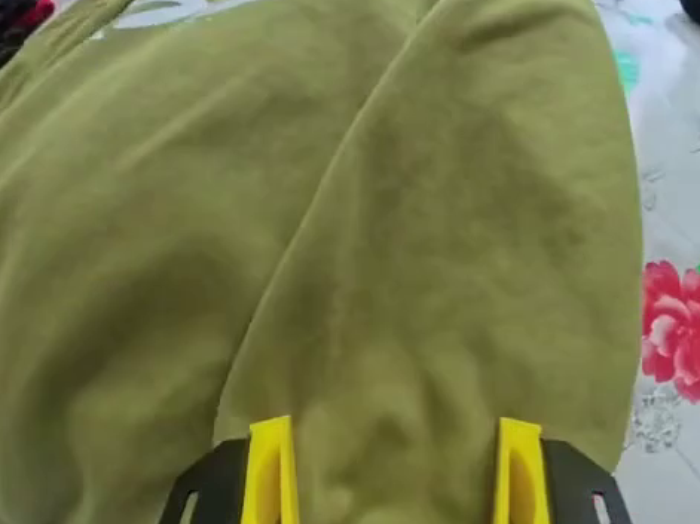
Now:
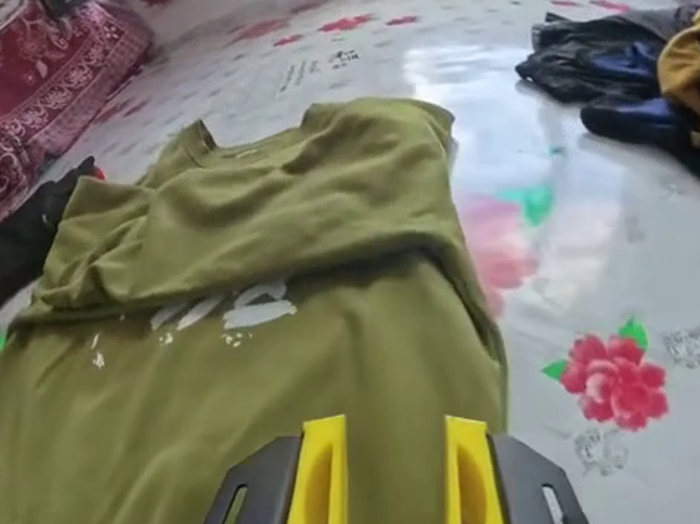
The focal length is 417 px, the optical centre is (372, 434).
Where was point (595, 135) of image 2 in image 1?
[690, 20]
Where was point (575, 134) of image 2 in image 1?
[666, 11]
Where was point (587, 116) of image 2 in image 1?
out of view
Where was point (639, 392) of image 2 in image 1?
out of view
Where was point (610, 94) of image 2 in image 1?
out of view
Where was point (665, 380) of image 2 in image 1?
out of view
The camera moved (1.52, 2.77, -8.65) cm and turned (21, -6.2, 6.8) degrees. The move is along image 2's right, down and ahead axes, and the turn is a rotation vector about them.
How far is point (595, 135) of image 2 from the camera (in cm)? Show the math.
In image 1: (690, 20)
Lens distortion: too large to triangulate
Estimated depth ≈ 38.5 cm
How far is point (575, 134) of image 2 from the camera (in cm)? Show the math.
In image 1: (666, 11)
Lens distortion: too large to triangulate
Estimated depth ≈ 39.2 cm
